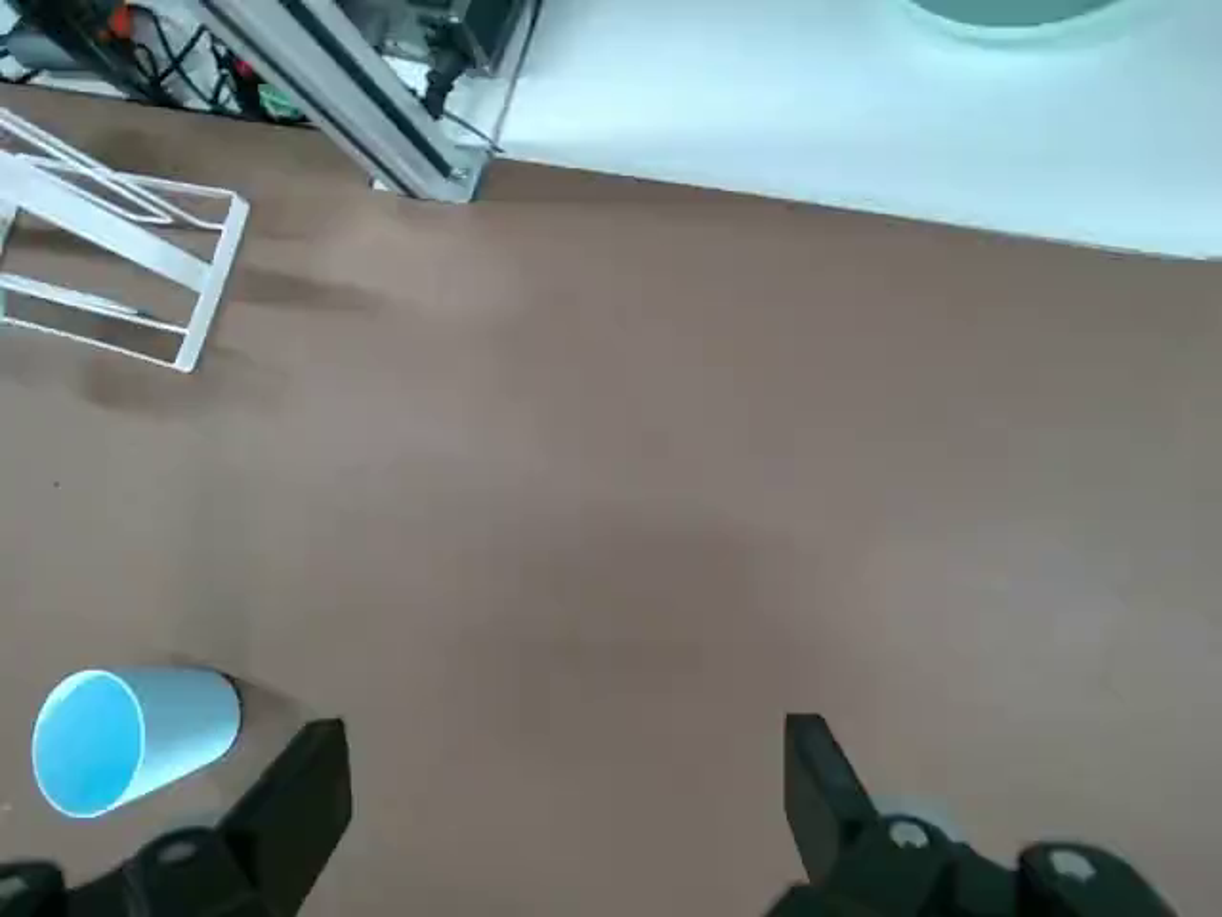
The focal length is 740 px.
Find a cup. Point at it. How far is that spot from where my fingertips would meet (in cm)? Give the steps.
Where the fingertips would meet: at (572, 720), depth ≈ 15.6 cm
Cup: at (121, 734), depth ≈ 44.6 cm
Ahead = object depth - fingertip depth = 44.6 - 15.6 = 29.0 cm
Right of the fingertips ≈ -29.1 cm
Down from the fingertips ≈ 11.1 cm
Distance = √(ahead² + right² + down²) = √(29.0² + (-29.1)² + 11.1²) = 42.6 cm
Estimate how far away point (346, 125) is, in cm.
40.5
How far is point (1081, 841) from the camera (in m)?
0.34
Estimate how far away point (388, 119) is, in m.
0.41
